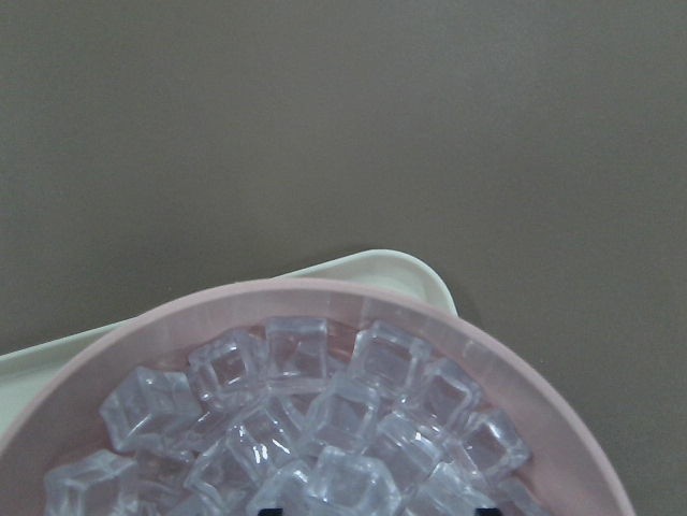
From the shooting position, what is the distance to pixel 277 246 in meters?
0.252

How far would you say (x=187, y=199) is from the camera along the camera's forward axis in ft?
0.835

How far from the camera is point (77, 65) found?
0.264m

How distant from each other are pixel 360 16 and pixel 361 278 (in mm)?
142

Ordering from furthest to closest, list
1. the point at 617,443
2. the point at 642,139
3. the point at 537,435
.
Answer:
the point at 642,139, the point at 617,443, the point at 537,435

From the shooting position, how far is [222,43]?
266 mm

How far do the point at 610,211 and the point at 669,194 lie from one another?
0.033 metres

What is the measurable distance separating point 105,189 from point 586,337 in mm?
253

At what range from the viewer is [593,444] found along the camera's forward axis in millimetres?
138

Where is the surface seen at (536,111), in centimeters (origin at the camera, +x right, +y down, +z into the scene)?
(10.1, -7.9, 26.2)

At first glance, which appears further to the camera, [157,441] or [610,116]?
[610,116]

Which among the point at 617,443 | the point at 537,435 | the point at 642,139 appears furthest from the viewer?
the point at 642,139

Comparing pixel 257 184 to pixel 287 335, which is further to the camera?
pixel 257 184

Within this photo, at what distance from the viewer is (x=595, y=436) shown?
0.241 meters

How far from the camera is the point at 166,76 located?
26.3cm

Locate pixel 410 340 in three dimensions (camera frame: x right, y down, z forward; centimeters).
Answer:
(2.3, 2.7, 17.2)

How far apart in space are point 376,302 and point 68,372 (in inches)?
3.61

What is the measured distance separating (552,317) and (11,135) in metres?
0.292

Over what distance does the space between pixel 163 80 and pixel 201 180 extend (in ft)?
0.192

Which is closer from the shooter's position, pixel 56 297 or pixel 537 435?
pixel 537 435

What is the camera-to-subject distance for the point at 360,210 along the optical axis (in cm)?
25.4

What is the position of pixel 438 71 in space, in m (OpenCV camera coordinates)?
(0.050, -0.100, 0.265)

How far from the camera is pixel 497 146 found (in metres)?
0.259
